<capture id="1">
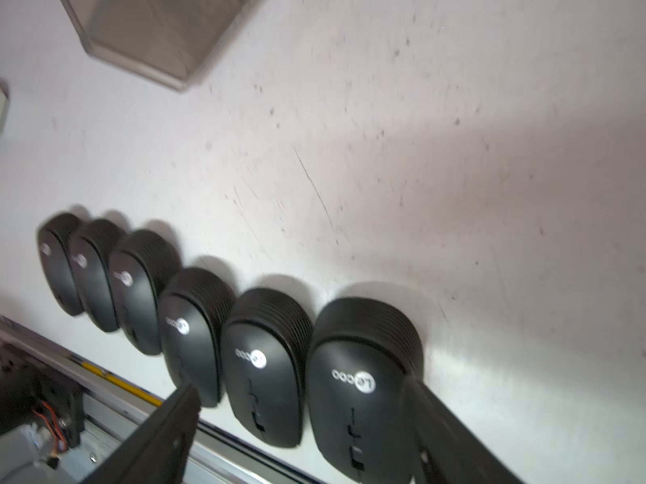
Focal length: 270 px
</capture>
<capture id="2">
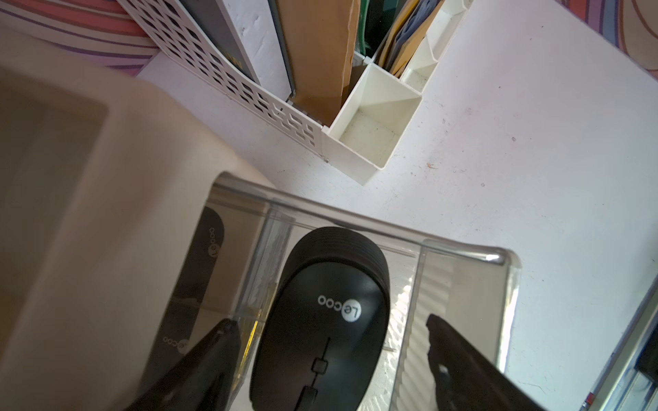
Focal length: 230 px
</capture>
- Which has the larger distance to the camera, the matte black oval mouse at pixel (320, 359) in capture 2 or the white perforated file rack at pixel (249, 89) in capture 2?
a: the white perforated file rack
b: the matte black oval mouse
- a
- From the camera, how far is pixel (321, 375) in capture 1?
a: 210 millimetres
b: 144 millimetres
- b
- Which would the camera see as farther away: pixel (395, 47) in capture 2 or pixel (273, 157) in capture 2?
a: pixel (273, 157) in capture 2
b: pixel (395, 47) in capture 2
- a
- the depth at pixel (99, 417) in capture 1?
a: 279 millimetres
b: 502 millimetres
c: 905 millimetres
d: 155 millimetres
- a
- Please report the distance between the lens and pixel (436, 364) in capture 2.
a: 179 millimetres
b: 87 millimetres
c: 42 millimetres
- b
